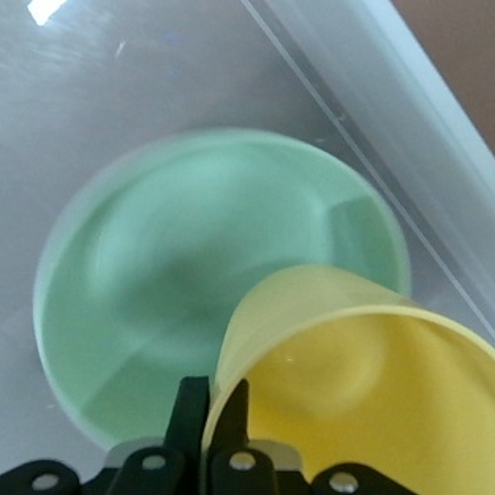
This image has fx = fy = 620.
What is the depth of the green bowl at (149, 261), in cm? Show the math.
True span ≈ 13.3 cm
Edge pixels: (40, 353), (358, 174)
Span in pixels = √((358 − 40)² + (353 − 174)²) = 365 px
Distance from the camera = focal length × true span ÷ span in pixels = 620 × 13.3 ÷ 365 = 22.6 cm
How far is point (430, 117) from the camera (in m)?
0.242
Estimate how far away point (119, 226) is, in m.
0.229
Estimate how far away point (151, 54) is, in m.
0.224
